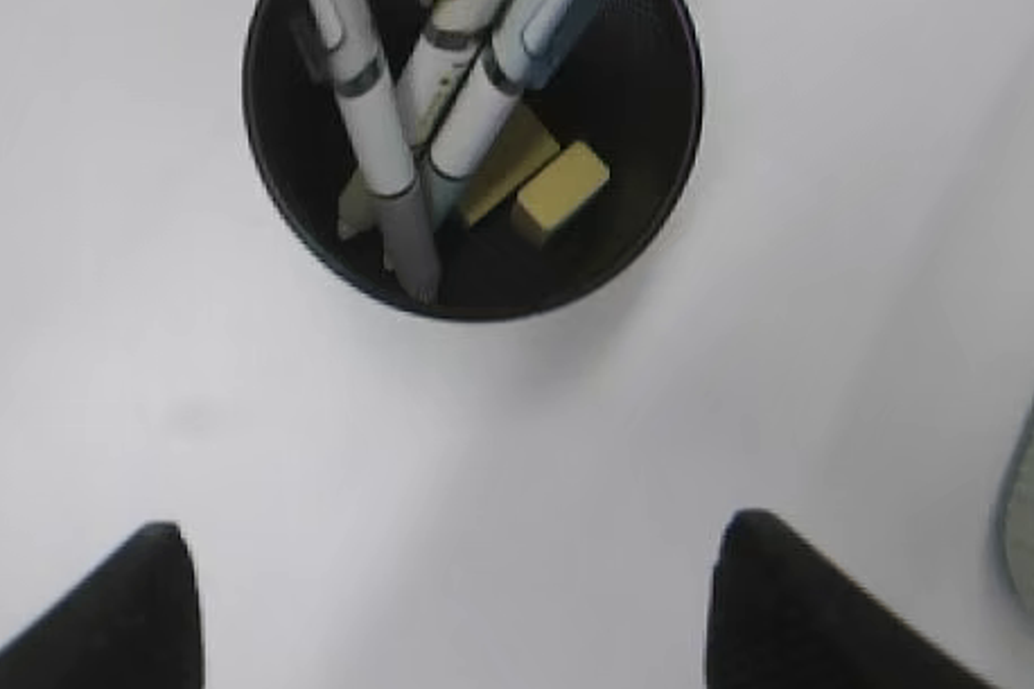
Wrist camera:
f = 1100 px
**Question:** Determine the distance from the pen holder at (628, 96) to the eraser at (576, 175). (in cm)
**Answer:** 2.9 cm.

